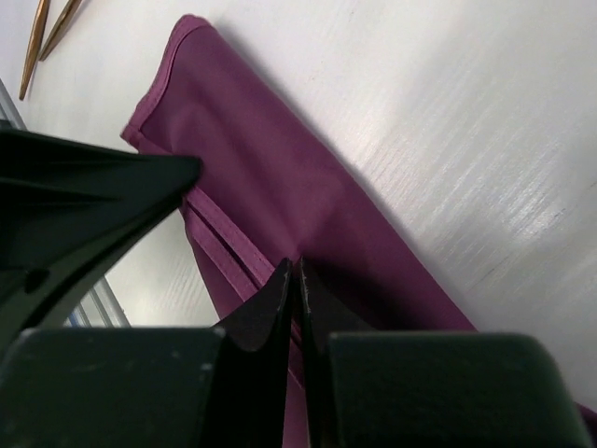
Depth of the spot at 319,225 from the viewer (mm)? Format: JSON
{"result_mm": 142}
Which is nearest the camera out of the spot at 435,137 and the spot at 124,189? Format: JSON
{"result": "spot at 435,137"}
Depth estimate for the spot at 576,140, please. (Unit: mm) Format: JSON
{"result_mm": 99}
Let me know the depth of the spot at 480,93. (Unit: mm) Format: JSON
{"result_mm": 114}
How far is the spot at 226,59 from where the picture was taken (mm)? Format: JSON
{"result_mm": 171}
